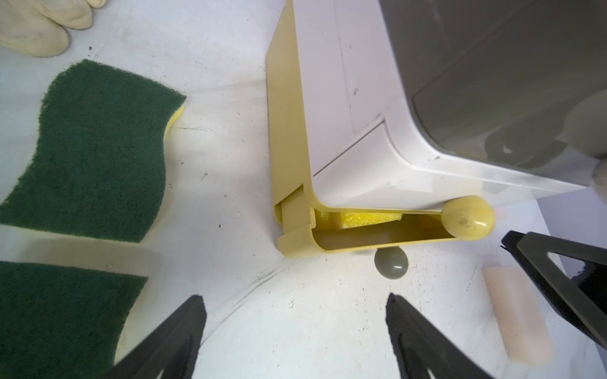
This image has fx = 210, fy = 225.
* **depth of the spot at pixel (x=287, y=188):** 17 cm
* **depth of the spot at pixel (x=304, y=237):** 15 cm
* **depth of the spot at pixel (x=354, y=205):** 14 cm
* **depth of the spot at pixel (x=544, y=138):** 7 cm
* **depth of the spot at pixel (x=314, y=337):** 18 cm
